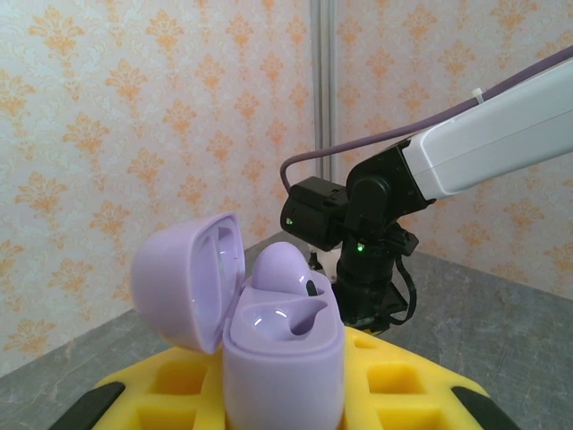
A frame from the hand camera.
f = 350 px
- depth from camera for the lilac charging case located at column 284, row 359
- Along the camera's viewing axis, the lilac charging case located at column 284, row 359 is 5.0 cm out.
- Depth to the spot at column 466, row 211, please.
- The spot at column 466, row 211 lies at roughly 65.7 cm from the camera.
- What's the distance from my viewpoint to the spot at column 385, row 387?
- From where the picture was taken, the spot at column 385, row 387 is about 6.9 cm away.
